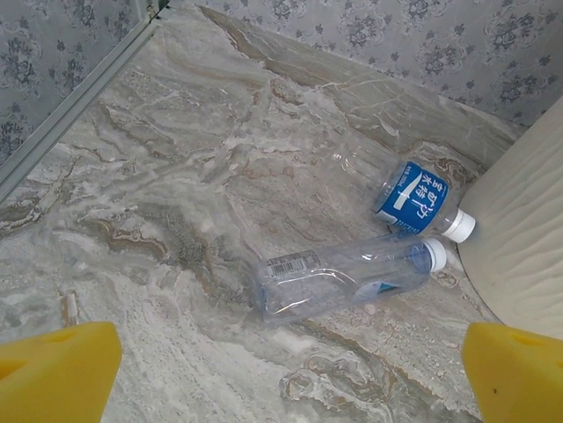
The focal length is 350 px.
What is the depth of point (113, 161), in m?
0.356
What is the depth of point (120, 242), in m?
0.318
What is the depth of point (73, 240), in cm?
31.2
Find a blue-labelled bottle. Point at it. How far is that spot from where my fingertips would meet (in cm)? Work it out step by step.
Where the fingertips would meet: at (290, 342), depth ≈ 9.3 cm
Blue-labelled bottle: at (413, 198), depth ≈ 32.6 cm
Forward = object depth - fingertip depth = 32.6 - 9.3 = 23.3 cm
Right of the fingertips ≈ 12.0 cm
Down from the fingertips ≈ -4.8 cm
Straight-line distance = sqrt(forward^2 + right^2 + down^2) = sqrt(23.3^2 + 12.0^2 + (-4.8)^2) = 26.6 cm
